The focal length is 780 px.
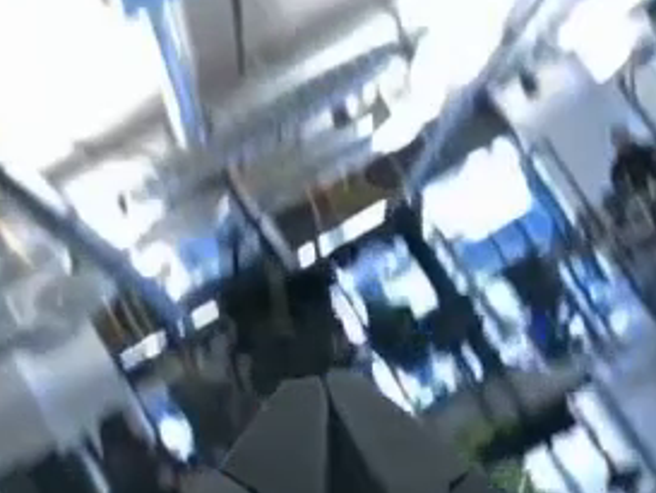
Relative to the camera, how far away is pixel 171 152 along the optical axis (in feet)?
14.100

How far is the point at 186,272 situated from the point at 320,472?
15.554ft

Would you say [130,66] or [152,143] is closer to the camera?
[130,66]

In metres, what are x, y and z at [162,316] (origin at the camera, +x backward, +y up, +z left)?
(-4.518, -0.412, 0.989)

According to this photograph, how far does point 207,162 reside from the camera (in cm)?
453.4

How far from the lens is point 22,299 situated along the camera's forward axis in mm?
4581

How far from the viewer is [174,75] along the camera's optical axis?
3626 millimetres

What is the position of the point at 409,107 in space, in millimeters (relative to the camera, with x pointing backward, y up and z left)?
(-5040, 882, -501)

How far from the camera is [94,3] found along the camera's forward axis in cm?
306.1

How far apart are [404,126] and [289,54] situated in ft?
3.144

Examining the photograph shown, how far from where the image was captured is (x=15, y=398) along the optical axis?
4633 mm

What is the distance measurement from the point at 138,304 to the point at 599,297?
268.5 cm

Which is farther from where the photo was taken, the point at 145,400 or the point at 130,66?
the point at 145,400

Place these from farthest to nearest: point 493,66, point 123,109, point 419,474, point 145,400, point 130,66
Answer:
point 493,66
point 145,400
point 123,109
point 130,66
point 419,474

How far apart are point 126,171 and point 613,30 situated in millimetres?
2987

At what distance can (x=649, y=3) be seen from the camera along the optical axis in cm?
478.2

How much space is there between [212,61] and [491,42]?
1729 millimetres

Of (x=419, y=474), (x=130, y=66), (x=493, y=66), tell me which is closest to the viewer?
(x=419, y=474)

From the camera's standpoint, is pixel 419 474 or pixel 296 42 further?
pixel 296 42

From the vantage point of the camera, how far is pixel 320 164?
5.114 m

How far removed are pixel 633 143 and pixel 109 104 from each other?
2.973m

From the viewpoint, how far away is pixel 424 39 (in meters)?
4.694

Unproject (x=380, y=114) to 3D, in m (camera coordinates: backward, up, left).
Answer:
(-5.062, 0.843, -0.321)
